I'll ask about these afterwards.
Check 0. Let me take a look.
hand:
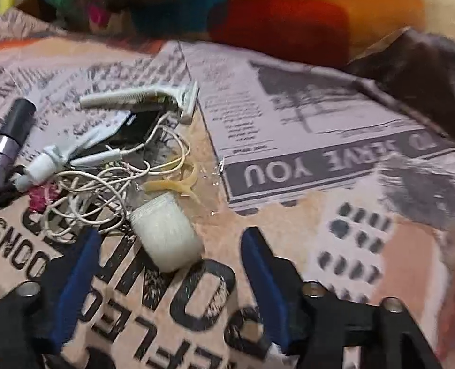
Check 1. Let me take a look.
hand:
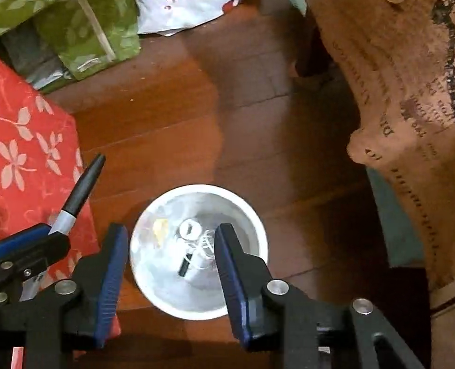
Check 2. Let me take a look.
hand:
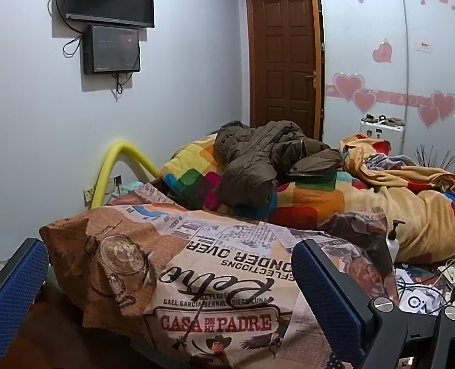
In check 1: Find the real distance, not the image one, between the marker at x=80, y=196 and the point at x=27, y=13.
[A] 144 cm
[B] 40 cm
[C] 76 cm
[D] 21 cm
[B] 40 cm

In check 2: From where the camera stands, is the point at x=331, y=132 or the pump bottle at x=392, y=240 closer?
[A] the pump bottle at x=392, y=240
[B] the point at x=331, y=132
[A] the pump bottle at x=392, y=240

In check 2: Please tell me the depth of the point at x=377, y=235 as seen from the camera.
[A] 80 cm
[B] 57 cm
[A] 80 cm

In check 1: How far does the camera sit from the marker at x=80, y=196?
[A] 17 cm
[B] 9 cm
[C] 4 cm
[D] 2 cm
[A] 17 cm

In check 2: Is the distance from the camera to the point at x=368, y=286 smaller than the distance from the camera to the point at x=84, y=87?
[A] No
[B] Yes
[B] Yes

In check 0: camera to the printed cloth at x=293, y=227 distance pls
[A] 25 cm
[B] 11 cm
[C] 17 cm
[C] 17 cm

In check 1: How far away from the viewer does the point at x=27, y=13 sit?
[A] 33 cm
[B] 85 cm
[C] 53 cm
[A] 33 cm

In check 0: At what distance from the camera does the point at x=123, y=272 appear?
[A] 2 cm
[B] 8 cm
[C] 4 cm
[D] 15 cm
[D] 15 cm

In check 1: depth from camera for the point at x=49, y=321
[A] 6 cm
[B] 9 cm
[A] 6 cm

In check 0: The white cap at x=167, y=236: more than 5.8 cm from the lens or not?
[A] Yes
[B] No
[A] Yes

